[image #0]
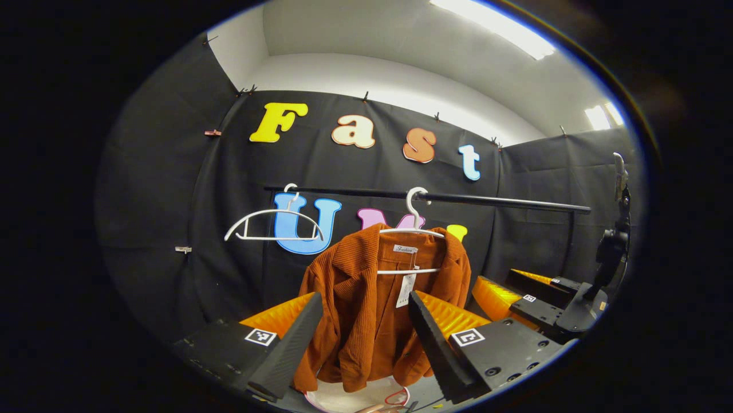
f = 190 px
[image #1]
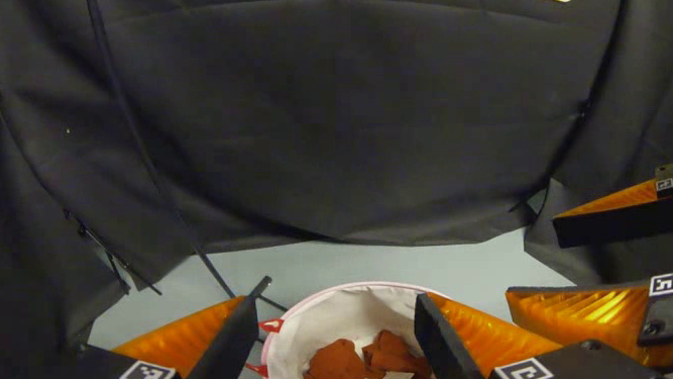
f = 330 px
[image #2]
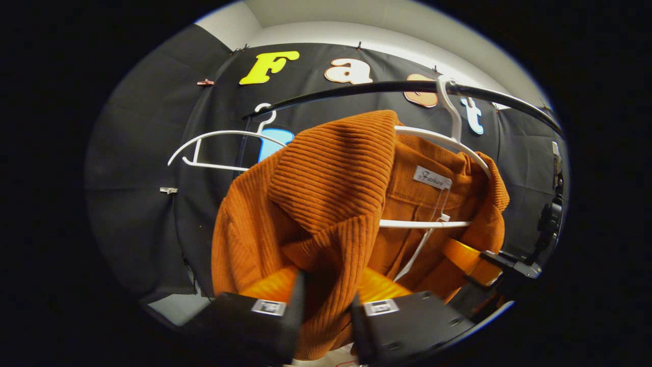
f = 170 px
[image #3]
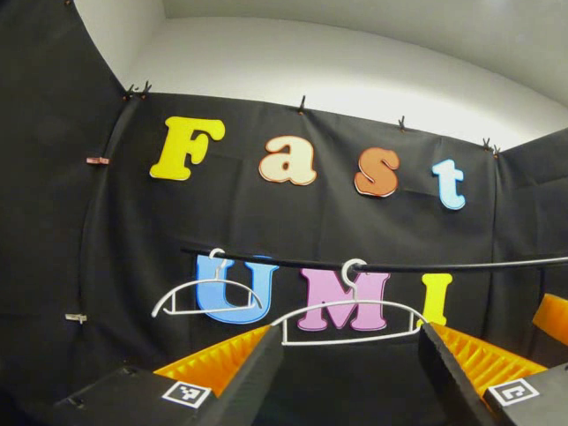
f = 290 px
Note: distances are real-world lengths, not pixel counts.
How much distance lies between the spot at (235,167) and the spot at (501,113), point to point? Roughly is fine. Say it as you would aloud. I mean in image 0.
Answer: one hundred nine inches
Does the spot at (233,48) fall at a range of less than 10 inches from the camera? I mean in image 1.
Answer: no
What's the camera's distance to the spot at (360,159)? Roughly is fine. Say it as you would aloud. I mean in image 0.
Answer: thirty-six inches
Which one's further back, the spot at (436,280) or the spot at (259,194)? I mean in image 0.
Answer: the spot at (259,194)
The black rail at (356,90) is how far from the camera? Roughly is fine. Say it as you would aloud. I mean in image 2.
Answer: seven inches
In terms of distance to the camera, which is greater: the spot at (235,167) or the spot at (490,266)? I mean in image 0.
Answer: the spot at (490,266)
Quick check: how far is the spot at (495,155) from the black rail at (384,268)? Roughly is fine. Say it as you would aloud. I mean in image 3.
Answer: forty-two inches
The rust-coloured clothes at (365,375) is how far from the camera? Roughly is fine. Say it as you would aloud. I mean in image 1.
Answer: twenty-six inches
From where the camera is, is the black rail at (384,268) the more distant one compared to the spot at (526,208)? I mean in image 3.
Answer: no
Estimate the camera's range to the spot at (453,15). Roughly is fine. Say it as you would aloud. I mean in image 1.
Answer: twenty-one inches
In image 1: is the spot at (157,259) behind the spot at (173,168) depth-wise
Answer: yes
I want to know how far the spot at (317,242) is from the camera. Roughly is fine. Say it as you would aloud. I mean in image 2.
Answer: four inches
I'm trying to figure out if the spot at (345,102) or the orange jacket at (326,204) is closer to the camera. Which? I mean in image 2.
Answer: the orange jacket at (326,204)
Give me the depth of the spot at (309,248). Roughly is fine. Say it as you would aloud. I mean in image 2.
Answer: four inches
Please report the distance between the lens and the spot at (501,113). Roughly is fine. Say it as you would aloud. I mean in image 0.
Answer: sixty inches
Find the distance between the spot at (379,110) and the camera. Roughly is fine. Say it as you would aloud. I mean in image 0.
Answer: thirty-eight inches
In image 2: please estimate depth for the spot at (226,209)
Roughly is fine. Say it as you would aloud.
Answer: four inches
